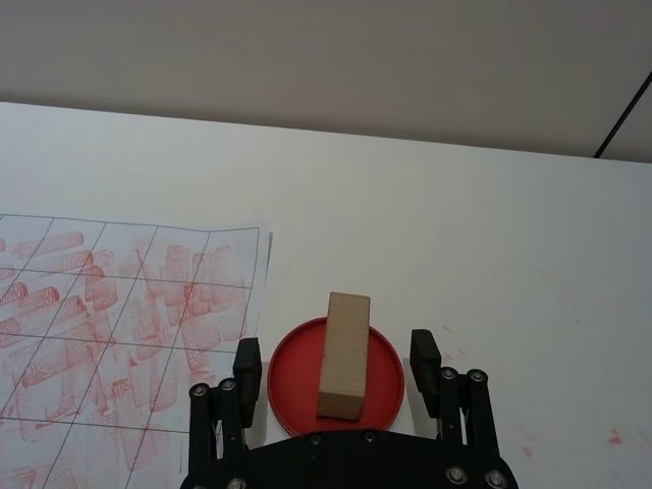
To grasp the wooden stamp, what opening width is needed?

1.8 centimetres

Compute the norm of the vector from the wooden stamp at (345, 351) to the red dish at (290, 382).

3.9 centimetres

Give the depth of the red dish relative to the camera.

19.1 centimetres

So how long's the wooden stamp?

5.4 centimetres

